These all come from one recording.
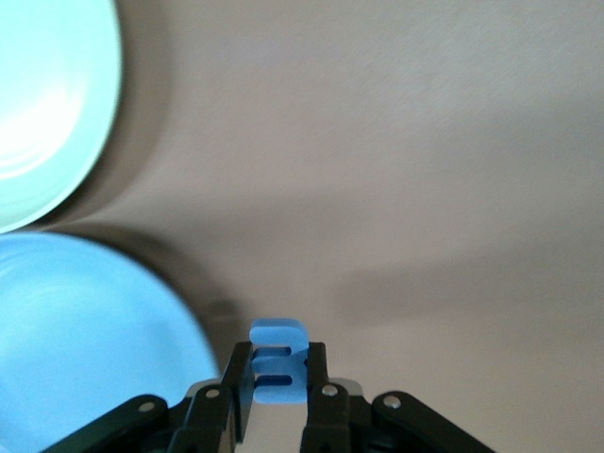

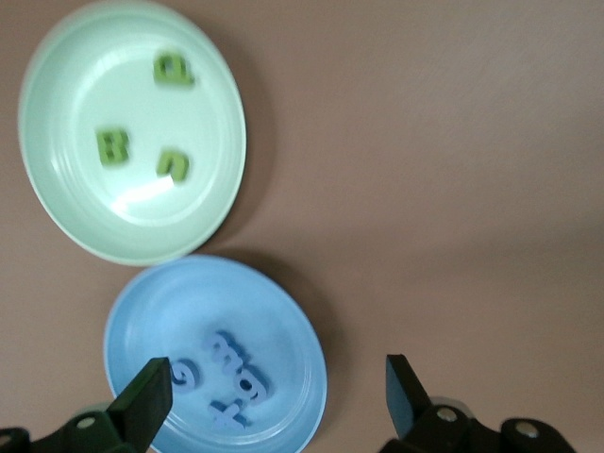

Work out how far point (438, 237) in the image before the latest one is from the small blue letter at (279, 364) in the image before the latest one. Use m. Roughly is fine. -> about 0.12 meters
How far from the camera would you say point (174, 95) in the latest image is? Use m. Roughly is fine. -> about 0.29 meters
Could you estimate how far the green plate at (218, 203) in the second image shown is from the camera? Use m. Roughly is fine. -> about 0.29 meters
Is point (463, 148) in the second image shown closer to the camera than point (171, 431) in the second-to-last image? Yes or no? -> no
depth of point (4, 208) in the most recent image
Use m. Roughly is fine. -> about 0.35 meters
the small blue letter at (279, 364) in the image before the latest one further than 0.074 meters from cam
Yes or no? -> yes
